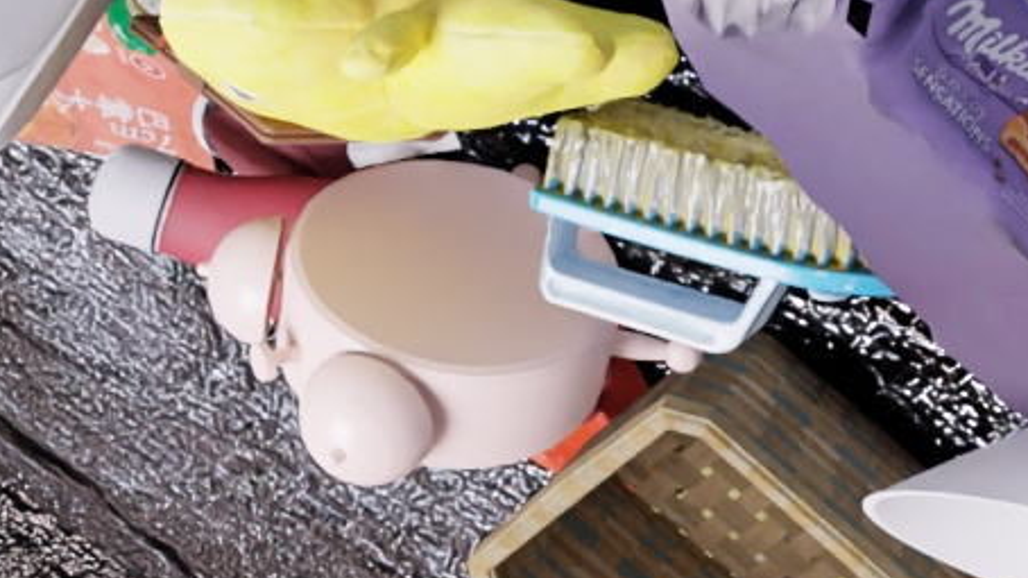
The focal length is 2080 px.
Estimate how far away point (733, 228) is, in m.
0.691
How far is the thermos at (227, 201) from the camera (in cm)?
90.8
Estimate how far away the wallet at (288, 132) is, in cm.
84.1
